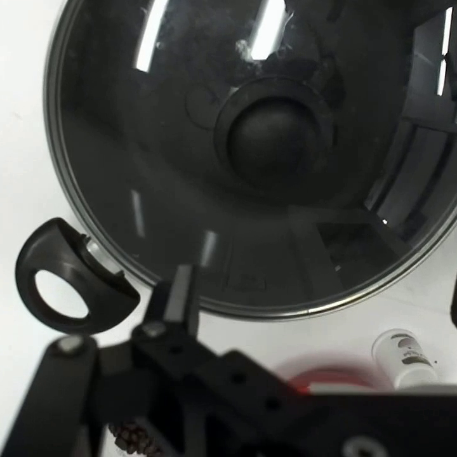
If the two objects switched spots, which would shift right in the camera's view, the lid near column 330, row 188 or the pot handle near column 54, row 252? Return JSON. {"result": "the pot handle"}
In a selfie-style mirrored version of this photo, is the lid near column 330, row 188 on the right side? Return JSON. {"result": "no"}
